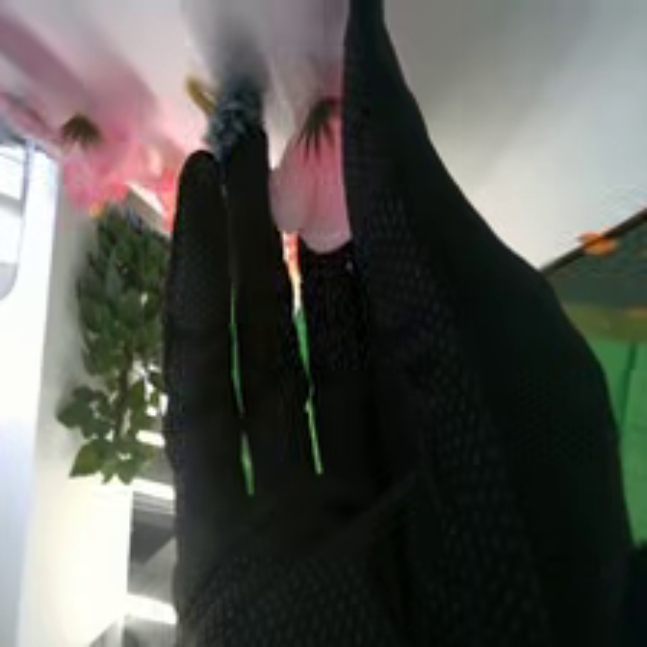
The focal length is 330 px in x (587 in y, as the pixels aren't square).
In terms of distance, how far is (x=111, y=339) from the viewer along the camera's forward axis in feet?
8.451

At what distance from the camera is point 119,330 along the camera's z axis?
2595mm

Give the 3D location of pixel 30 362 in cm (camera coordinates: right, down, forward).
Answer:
(-207.2, 16.2, 226.2)

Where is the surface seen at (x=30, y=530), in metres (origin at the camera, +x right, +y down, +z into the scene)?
(-2.060, 0.817, 2.253)

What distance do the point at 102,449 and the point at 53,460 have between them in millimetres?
307

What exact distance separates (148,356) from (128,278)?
0.389m

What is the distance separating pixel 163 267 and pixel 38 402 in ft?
3.215

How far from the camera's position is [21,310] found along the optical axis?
226.0 cm

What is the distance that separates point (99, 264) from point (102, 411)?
669 mm

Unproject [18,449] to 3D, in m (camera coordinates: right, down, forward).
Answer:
(-2.128, 0.497, 2.240)

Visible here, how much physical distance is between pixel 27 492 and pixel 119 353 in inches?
29.66

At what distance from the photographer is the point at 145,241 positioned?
2685 millimetres

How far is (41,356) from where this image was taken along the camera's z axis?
228.4 centimetres

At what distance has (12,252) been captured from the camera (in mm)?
2215

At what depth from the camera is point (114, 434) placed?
8.661 ft

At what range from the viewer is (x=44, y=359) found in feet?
7.550

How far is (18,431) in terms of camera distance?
2.241 m

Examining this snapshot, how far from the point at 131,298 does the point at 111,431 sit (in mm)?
633

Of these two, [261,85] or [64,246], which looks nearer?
[261,85]

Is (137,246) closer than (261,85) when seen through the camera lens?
No
